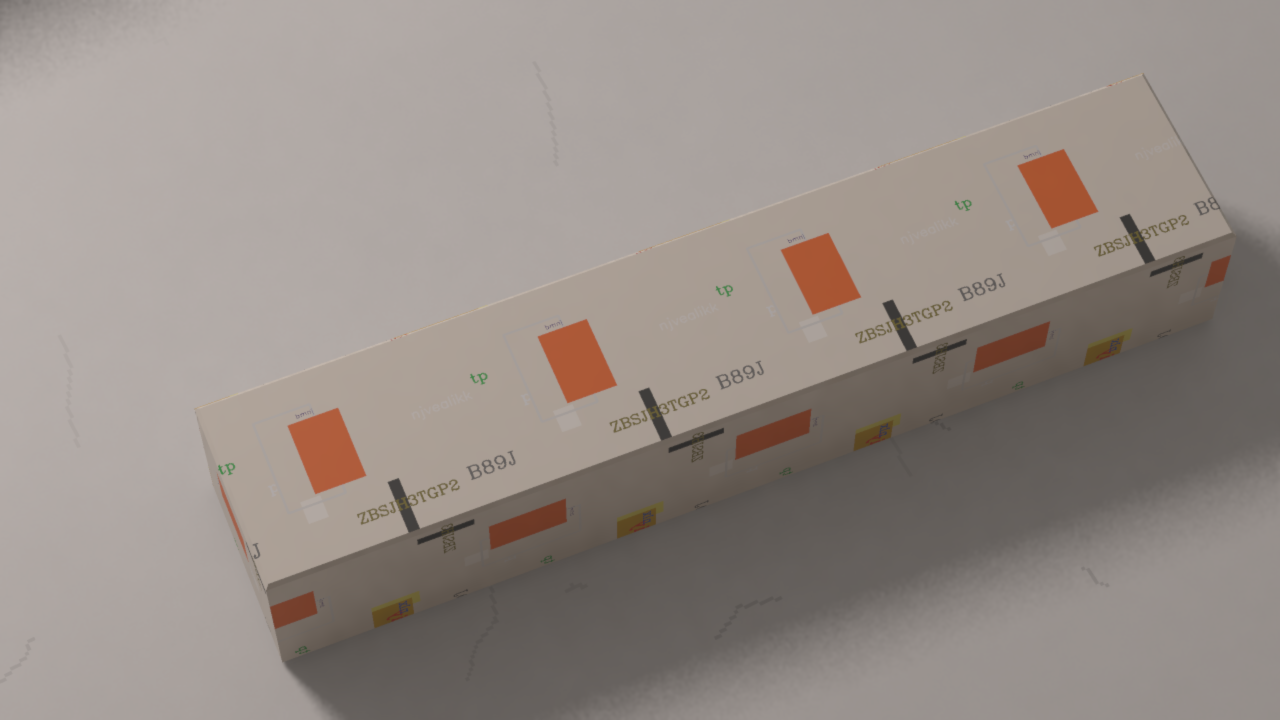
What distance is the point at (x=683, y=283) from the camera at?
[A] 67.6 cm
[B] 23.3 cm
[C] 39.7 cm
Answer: [A]
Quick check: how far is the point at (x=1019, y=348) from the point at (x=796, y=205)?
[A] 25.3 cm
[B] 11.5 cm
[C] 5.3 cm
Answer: [C]
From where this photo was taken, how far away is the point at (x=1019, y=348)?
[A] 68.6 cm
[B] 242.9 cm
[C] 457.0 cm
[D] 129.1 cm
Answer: [A]
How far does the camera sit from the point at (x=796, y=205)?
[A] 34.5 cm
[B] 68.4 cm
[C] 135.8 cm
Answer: [B]
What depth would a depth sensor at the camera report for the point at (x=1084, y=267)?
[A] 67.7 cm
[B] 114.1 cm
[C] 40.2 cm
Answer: [A]
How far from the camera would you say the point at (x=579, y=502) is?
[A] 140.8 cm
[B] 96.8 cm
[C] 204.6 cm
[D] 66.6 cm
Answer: [D]
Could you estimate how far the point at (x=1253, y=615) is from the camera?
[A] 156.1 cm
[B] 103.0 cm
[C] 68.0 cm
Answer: [C]
